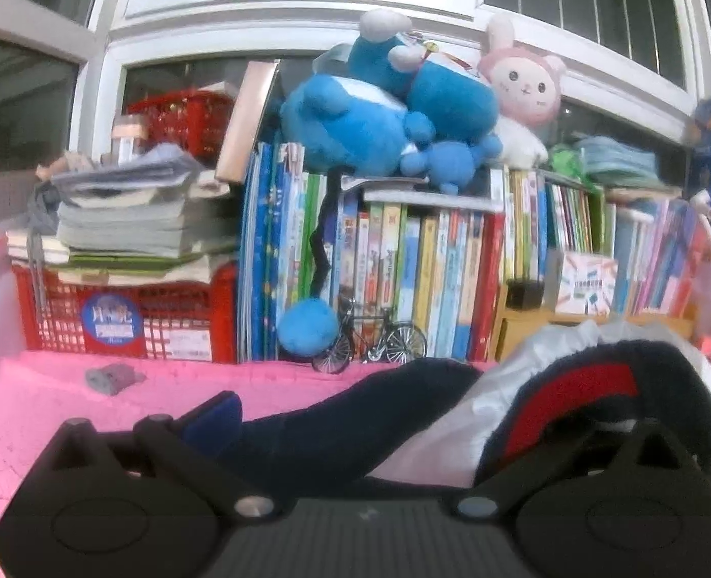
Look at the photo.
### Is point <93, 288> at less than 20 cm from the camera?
No.

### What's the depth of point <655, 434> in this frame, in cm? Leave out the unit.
6.9

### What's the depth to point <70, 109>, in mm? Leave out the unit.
505

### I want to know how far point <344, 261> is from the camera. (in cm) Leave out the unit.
50.3

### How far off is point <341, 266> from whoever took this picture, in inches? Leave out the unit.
19.8

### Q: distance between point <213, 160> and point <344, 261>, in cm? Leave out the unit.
21.7

